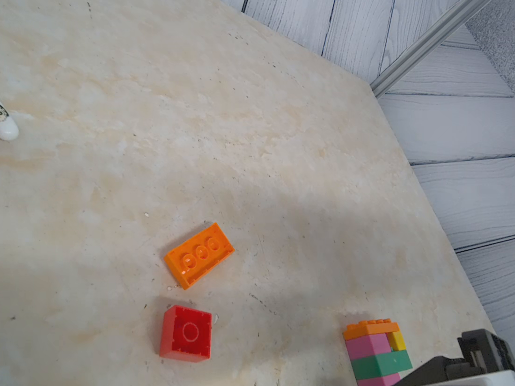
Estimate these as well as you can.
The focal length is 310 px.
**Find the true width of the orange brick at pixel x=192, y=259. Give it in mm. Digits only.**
31

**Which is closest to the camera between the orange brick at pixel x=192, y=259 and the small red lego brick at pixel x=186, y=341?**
small red lego brick

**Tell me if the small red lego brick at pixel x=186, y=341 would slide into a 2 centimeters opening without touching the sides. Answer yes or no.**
No

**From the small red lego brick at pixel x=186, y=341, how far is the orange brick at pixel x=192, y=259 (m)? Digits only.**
0.066

